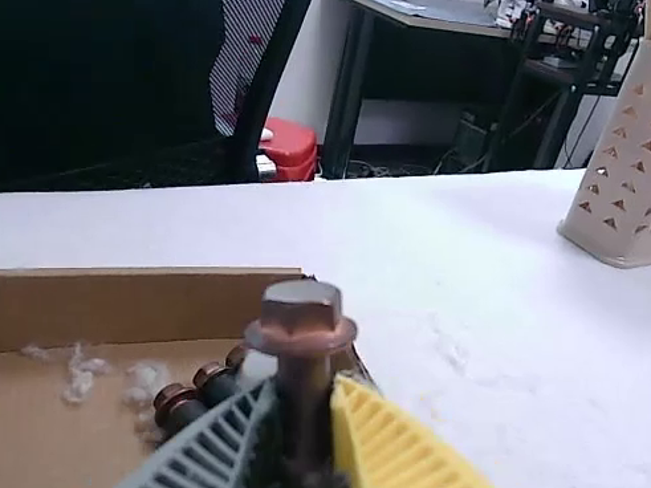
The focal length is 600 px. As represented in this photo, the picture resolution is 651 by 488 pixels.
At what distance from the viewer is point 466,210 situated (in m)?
0.535

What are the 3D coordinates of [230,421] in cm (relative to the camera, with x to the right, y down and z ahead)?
(-1.7, 3.2, 10.8)

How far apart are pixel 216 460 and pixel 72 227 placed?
0.390 meters

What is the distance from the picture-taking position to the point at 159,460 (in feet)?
0.310

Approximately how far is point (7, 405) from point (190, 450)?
21.4 cm

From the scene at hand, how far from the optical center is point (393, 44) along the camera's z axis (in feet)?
7.150

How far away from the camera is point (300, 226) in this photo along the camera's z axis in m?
0.476

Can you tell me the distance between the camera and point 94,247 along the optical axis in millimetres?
418

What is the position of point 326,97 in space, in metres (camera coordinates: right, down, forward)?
(0.005, -0.560, 2.326)

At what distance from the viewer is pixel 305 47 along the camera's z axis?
220.1cm

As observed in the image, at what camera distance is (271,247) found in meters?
0.442

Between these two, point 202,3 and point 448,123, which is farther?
point 448,123

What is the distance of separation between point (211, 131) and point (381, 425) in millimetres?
615

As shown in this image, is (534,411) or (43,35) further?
(43,35)

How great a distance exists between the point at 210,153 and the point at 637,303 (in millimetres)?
467

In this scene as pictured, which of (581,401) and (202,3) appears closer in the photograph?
(581,401)

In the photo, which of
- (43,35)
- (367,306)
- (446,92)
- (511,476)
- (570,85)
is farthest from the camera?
(446,92)

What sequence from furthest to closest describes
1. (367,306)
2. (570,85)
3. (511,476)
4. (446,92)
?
(446,92) > (570,85) > (367,306) > (511,476)

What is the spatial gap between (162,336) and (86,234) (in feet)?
0.533

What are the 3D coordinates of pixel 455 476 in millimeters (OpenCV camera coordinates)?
(20, 35, 89)

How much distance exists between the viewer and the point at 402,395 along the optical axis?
1.040 ft

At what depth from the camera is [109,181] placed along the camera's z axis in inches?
26.30

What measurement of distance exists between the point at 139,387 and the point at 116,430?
0.087 ft
